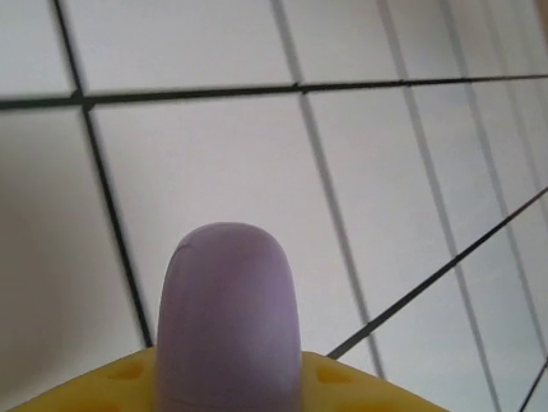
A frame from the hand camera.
Query: Could you estimate how far the spot at (70, 367) is from the camera in cm?
Result: 11.2 centimeters.
Query: Could you estimate how far the spot at (180, 380) is from the camera in cm?
Result: 6.2 centimeters.
Query: Between the spot at (237, 153) and the spot at (394, 352), what's the distance in cm?
Result: 11.3 centimeters.
Query: Would you say the spot at (237, 153) or the spot at (394, 352) is farther from the camera?
Result: The spot at (394, 352).
Query: how far is the spot at (70, 367) from the spot at (168, 7) in real life
(Unit: cm)
Result: 11.1 centimeters.
Query: Estimate how far the spot at (538, 78) lies from the spot at (180, 380) in the physical scene. (Unit: cm)
Result: 55.2 centimeters.
